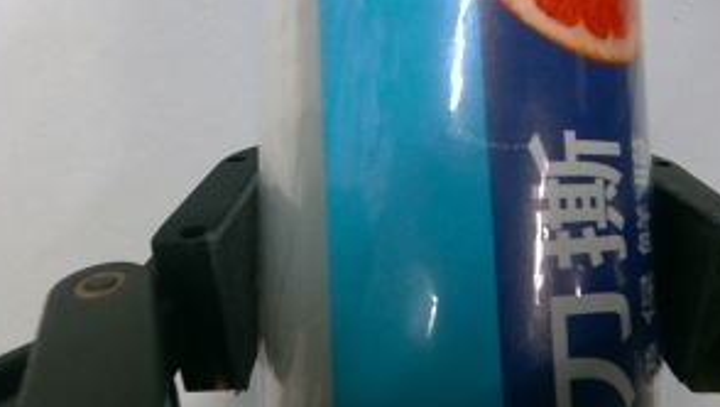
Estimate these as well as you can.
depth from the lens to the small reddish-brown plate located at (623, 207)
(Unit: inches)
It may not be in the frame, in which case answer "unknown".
unknown
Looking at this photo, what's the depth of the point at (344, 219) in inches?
From where the picture was taken, the point at (344, 219) is about 2.8 inches away.
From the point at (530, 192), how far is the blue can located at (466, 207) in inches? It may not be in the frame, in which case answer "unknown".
The distance from the point at (530, 192) to the blue can located at (466, 207) is 0.3 inches.
